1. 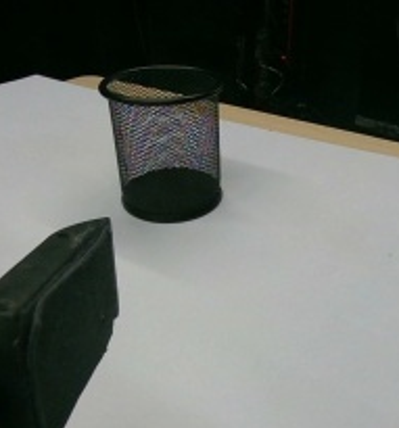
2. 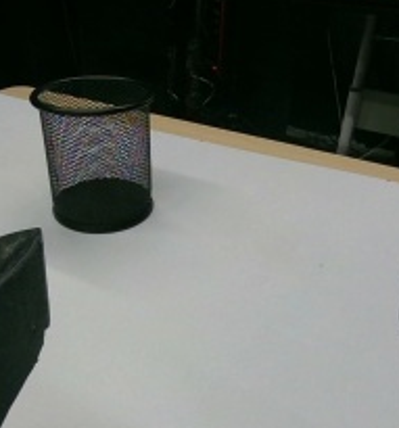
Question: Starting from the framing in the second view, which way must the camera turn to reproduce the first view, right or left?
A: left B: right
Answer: A: left

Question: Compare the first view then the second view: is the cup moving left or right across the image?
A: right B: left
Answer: B: left

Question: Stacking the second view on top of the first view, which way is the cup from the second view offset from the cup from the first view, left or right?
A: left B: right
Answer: A: left

